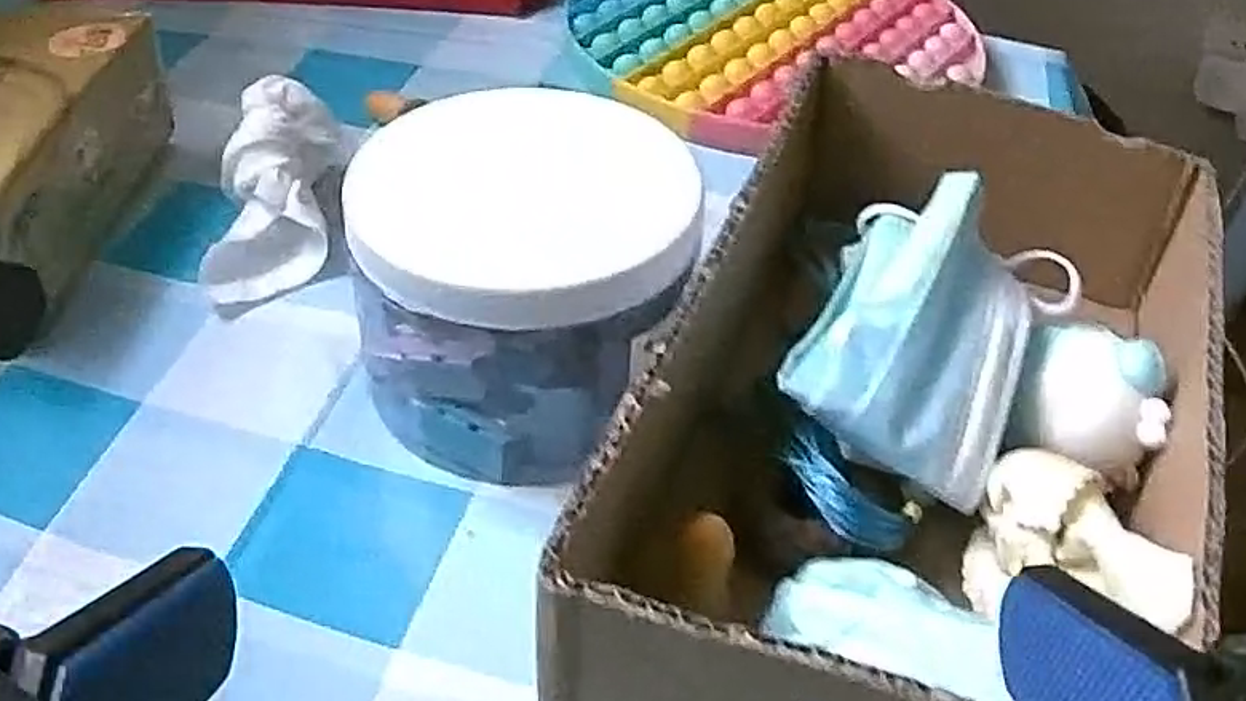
If the robot visits the rainbow pop toy first and then the blue face mask, which way does it travel between them, left or right?
Answer: right
Picture a shutter sliding down over the image from the top. Which gets covered first: the rainbow pop toy or the blue face mask?
Answer: the rainbow pop toy
Packing a shelf left to right in the order shown in the photo, does the blue face mask go in after or before the white-lidded jar?
Answer: after
If the rainbow pop toy were put where the blue face mask is and the blue face mask where the rainbow pop toy is, would the blue face mask be moving away from the camera?
Answer: yes
If a cord tied at the lens exactly reached the rainbow pop toy, would it be too short for the blue face mask?
Answer: no
Turn the image a quarter turn counterclockwise. Which of the white-lidded jar or the rainbow pop toy would then be further right?
Answer: the white-lidded jar
